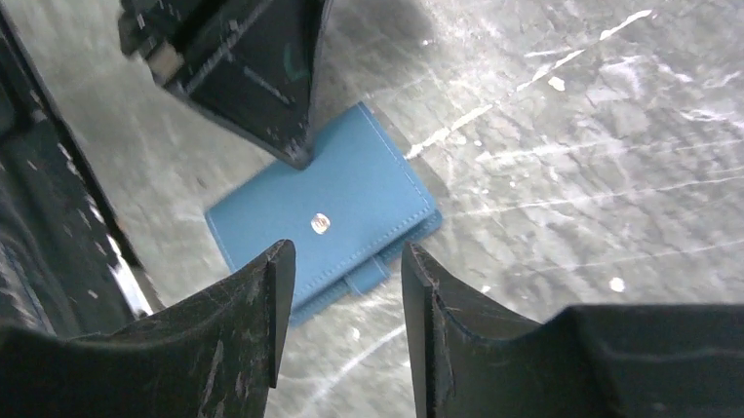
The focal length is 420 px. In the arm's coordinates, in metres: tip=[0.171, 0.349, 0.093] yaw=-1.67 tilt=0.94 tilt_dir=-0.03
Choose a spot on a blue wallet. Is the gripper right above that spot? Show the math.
Blue wallet: pixel (348, 207)
Spot straight below the gripper: (364, 243)
Offset right in the image ≈ -0.008 m
Offset up in the image ≈ 0.018 m
Image right, in the arm's axes = (cos(yaw), sin(yaw)) = (cos(-1.67), sin(-1.67)) = (-0.099, -0.995)
Image up, in the arm's axes = (-sin(yaw), cos(yaw)) = (0.995, -0.099)
Move = offset right × image right + offset up × image up = -0.008 × (-0.099, -0.995) + 0.018 × (0.995, -0.099) = (0.019, 0.006) m
Goal = tip + move = (0.171, 0.349) + (0.019, 0.006) = (0.190, 0.355) m
Length of the move = √(0.019² + 0.006²) = 0.01992 m
Lined up (within 0.02 m)? 0.01992 < 0.02, so yes
